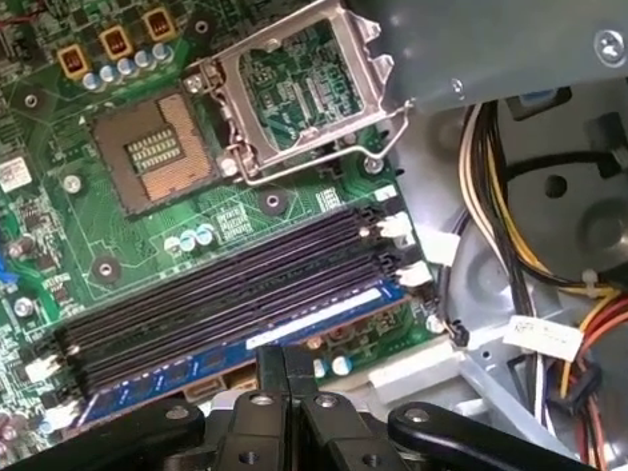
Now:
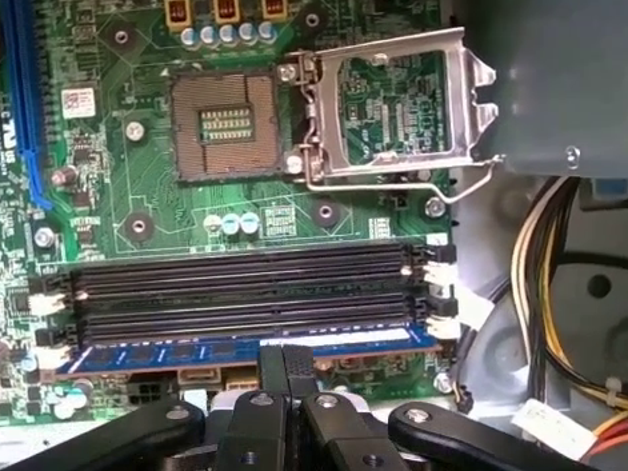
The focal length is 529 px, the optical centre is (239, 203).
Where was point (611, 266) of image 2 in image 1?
[560, 164]
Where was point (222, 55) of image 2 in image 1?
[129, 87]
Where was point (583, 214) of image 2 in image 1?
[518, 123]
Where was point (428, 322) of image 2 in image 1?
[398, 274]
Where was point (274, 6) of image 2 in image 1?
[159, 26]
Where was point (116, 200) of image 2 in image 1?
[78, 252]
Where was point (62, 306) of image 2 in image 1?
[56, 366]
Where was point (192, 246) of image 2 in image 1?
[161, 271]
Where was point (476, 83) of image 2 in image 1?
[365, 40]
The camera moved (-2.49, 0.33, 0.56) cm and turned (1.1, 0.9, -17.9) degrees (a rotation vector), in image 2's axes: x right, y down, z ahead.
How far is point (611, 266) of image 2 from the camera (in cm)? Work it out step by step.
In image 1: (560, 164)
Lens distortion: small
Without the rotation = (560, 164) rotated by (-1.1, -0.9, 17.9) degrees = (544, 273)
Parallax in x = 544 − 611 = -67 px
Pixels from centre = 544 − 239 = 305 px
Depth = (focal length × move right − pixels from centre × move ahead) ÷ parallax = (529 × (-2.49) − 305 × 0.56) ÷ (-67) = (-1317.21 − 170.8) ÷ (-67) = -1488.01 ÷ (-67) = 22.2 cm
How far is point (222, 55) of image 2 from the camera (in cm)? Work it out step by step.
In image 1: (129, 87)
Lens distortion: small
Without the rotation = (129, 87) rotated by (-1.1, -0.9, 17.9) degrees = (160, 68)
Parallax in x = 160 − 222 = -62 px
Pixels from centre = 160 − 239 = -79 px
Depth = (focal length × move right − pixels from centre × move ahead) ÷ parallax = (529 × (-2.49) − (-79) × 0.56) ÷ (-62) = (-1317.21 − (-44.24)) ÷ (-62) = -1272.97 ÷ (-62) = 20.5 cm
